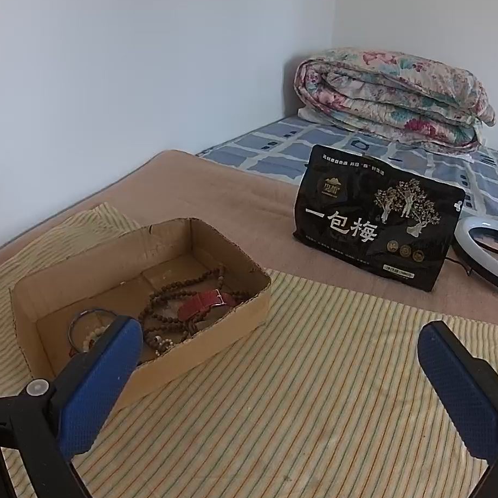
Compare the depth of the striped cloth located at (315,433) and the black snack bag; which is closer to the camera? The striped cloth
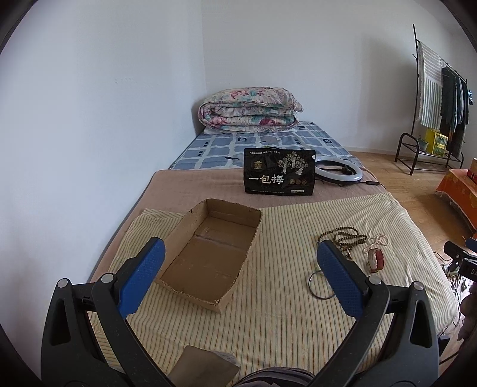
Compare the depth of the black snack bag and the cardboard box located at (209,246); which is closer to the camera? The cardboard box
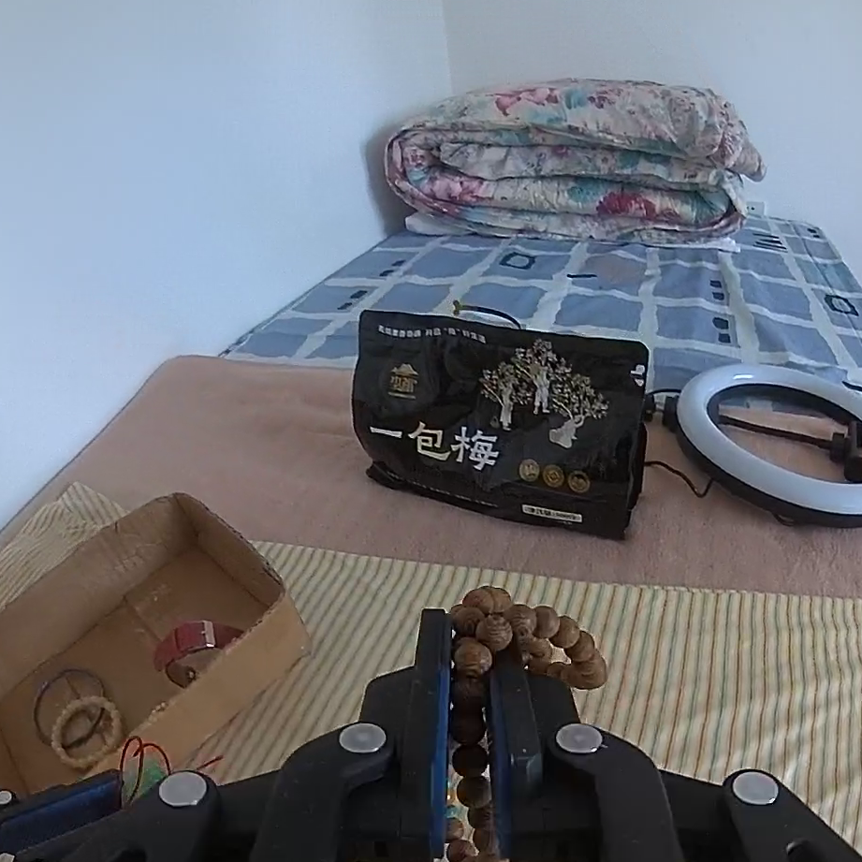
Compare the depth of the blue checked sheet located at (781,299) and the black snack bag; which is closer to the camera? The black snack bag
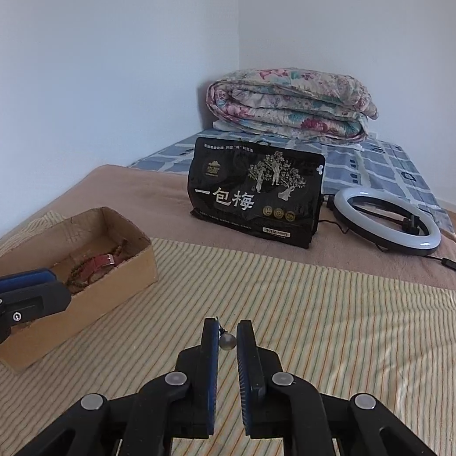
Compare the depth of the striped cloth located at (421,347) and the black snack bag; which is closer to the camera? The striped cloth
